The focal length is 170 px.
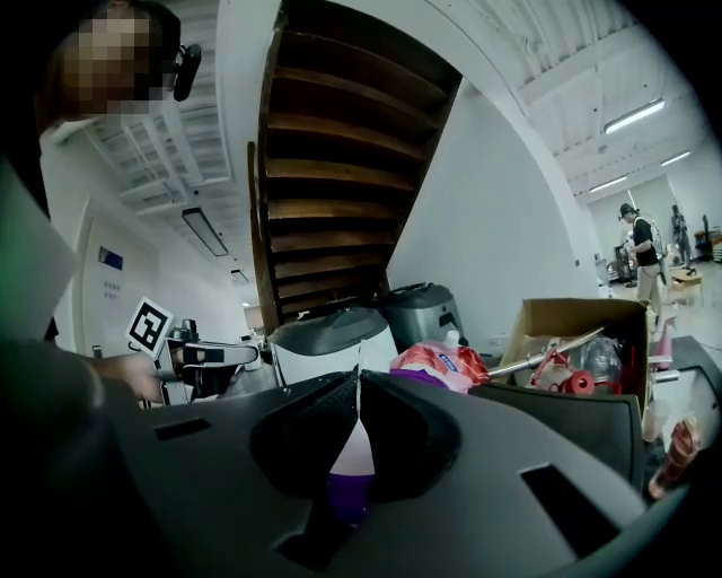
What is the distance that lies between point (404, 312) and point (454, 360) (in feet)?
2.592

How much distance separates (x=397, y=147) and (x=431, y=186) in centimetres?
42.6

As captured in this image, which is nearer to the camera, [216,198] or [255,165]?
[255,165]

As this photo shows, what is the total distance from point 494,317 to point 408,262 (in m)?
0.910

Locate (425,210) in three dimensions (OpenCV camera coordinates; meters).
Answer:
(0.580, -0.665, 1.337)

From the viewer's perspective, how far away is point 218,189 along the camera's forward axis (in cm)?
136.2

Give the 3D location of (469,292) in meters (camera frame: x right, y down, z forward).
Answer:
(0.848, 0.041, 1.161)

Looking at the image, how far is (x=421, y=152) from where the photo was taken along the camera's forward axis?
1136 mm

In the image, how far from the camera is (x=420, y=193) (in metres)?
1.331

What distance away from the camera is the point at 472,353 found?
26.0cm

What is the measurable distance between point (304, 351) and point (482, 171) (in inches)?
58.49

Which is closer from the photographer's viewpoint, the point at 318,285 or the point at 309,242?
the point at 309,242

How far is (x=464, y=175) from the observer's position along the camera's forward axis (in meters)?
0.983

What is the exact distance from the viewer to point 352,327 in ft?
2.143

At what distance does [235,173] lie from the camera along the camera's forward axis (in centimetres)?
108.6

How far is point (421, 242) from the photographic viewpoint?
4.780 ft

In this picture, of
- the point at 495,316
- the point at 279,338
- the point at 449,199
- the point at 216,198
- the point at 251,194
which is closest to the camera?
the point at 279,338

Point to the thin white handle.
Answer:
(357, 435)
